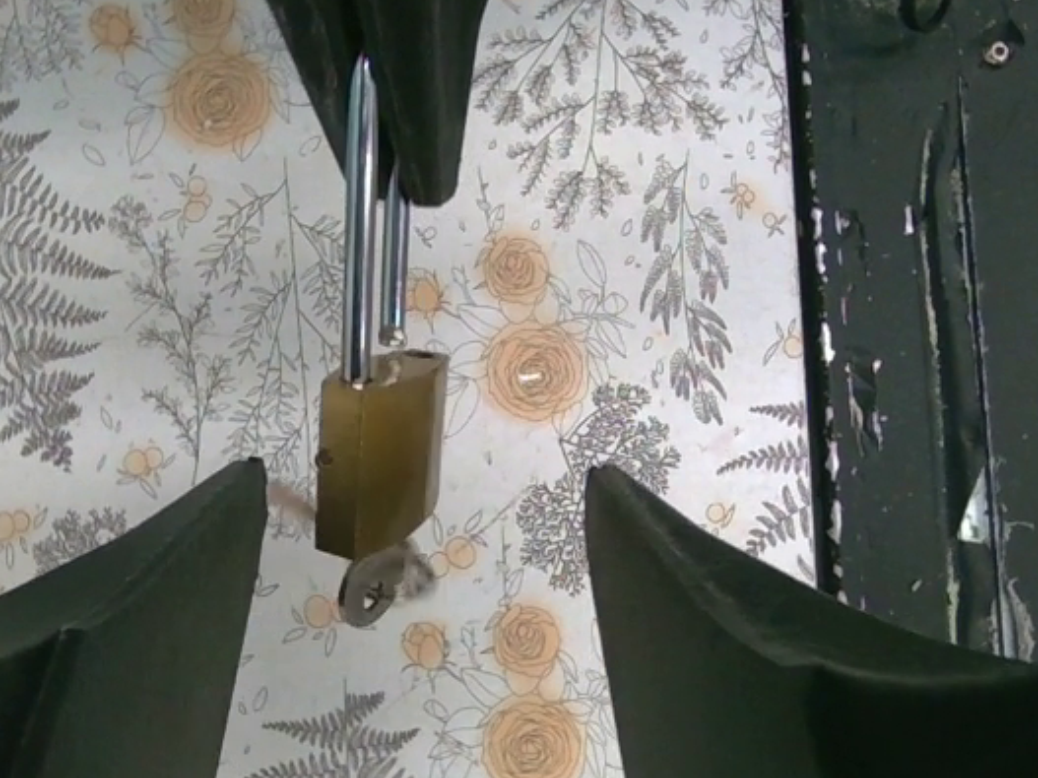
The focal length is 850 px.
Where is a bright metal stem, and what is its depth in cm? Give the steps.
Location: (361, 109)
Edge pixels: (357, 383), (363, 58)
Span in pixels = √((363 - 357)² + (383 - 58)²) = 325 px
True span ≈ 4.4 cm
Distance = focal length × true span / span in pixels = 850 × 4.4 / 325 = 11.5 cm
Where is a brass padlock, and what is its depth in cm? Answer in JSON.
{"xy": [383, 390], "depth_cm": 12.3}
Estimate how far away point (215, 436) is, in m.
0.34
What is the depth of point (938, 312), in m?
0.34
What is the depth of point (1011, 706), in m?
0.04
